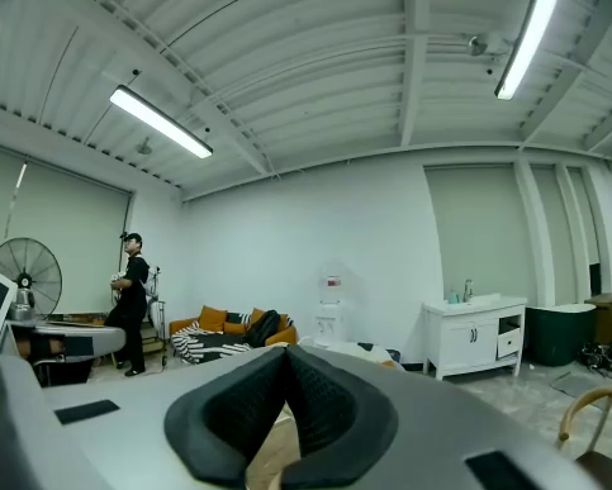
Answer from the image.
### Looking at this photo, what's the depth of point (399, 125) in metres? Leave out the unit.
1.96

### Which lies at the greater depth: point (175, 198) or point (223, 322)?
point (175, 198)

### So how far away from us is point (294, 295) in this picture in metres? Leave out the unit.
2.39

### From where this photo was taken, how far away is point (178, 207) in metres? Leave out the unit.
3.06

